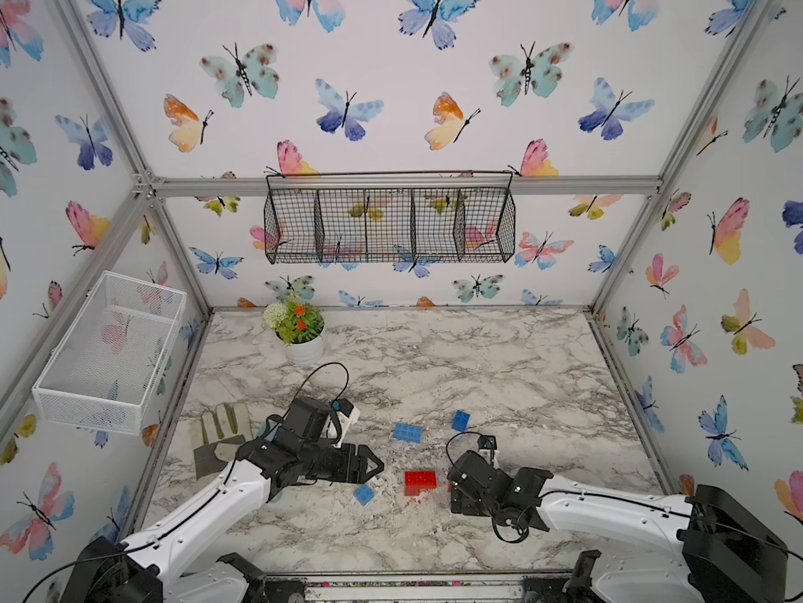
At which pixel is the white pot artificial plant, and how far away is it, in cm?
(301, 329), 99.1 cm
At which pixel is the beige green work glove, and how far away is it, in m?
(223, 431), 0.968 m
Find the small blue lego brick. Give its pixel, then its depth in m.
(365, 493), 0.871 m
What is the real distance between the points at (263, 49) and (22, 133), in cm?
42.9
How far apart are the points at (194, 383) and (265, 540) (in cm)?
45.9
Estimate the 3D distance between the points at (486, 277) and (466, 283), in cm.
5.9
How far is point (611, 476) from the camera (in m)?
0.909
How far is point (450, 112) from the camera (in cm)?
85.2
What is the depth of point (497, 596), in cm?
76.8
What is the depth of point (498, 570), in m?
0.801
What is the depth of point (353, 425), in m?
0.765
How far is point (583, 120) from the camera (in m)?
0.867
